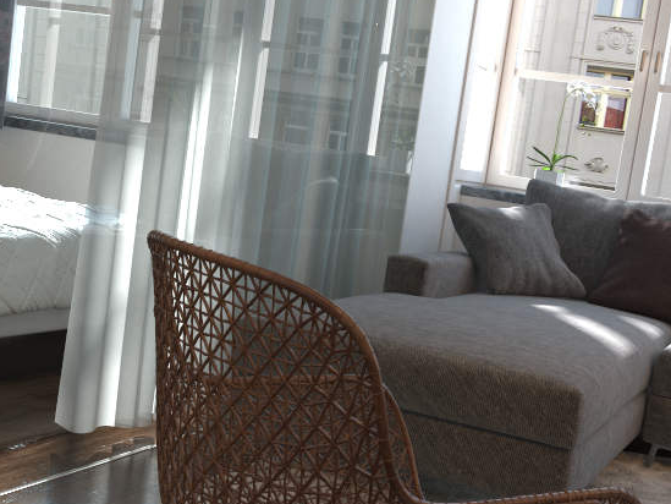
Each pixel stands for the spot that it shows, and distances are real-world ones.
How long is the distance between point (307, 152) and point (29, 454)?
1.41m

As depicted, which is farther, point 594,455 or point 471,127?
point 471,127

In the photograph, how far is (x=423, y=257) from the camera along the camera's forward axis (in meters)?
3.75

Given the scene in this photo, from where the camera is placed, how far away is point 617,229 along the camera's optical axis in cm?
426

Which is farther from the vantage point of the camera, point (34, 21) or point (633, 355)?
point (633, 355)

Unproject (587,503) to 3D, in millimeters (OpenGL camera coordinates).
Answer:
(357, -356, -1496)

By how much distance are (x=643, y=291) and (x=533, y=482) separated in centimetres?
163

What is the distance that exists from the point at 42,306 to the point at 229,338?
0.85 meters

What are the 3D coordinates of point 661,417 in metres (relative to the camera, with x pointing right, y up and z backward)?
(1.04, -0.53, -3.37)

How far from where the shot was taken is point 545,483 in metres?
2.56

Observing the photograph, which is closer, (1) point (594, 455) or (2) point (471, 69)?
(1) point (594, 455)

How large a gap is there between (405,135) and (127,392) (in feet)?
5.91

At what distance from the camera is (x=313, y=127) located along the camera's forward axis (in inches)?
140

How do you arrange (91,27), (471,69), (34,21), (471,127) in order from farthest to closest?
(471,127)
(471,69)
(91,27)
(34,21)

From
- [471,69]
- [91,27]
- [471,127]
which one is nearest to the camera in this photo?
[91,27]

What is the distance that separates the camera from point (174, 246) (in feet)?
5.11

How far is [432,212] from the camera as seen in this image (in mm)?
4646

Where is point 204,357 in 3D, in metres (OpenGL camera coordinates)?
(-0.38, -0.31, -3.18)

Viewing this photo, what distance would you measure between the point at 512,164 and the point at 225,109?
62317mm

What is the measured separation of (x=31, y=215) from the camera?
8.01ft

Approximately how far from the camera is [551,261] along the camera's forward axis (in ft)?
13.6

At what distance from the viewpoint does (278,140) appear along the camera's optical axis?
3359 millimetres

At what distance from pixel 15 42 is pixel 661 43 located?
3329 mm
